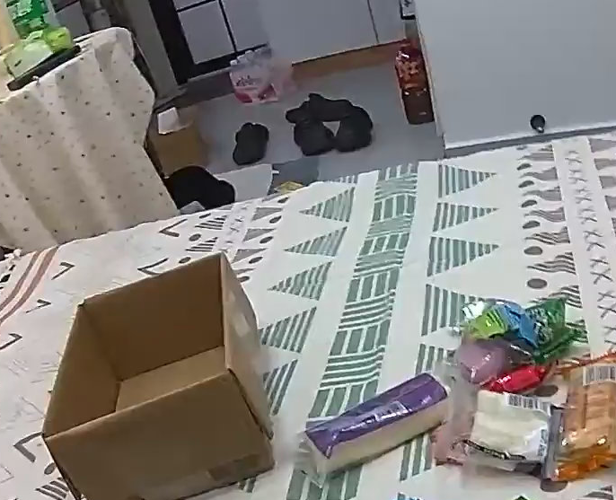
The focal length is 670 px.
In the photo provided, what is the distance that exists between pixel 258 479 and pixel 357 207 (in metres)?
0.425

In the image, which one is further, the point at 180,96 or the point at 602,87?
the point at 180,96

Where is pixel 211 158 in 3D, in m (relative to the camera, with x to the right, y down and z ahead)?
(-0.370, -0.350, 2.518)

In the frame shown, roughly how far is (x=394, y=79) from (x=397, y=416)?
237.6 cm

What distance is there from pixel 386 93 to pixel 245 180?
0.710 metres

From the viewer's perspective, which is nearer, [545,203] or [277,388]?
[277,388]

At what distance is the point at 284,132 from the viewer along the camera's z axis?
8.294ft

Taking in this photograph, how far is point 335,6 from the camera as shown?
2.880 metres

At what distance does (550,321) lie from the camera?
0.498 m

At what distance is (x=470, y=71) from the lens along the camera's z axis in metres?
1.734

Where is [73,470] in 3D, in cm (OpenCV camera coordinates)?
(-18.0, 15.5, 45.9)

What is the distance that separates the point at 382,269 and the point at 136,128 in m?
0.813

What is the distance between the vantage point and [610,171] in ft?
2.334

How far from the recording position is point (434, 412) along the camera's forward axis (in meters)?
0.468

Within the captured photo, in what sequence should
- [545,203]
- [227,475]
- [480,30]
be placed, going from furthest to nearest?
1. [480,30]
2. [545,203]
3. [227,475]

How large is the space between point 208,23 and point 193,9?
122 millimetres

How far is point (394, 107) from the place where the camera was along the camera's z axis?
240.8 centimetres

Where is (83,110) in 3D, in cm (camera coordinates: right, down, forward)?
(-42.7, -27.0, 120.2)

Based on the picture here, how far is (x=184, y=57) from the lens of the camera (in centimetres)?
368.0

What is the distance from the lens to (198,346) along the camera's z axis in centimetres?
65.6

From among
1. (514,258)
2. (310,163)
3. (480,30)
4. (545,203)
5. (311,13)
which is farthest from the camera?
(311,13)

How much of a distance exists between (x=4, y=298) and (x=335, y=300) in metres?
0.594
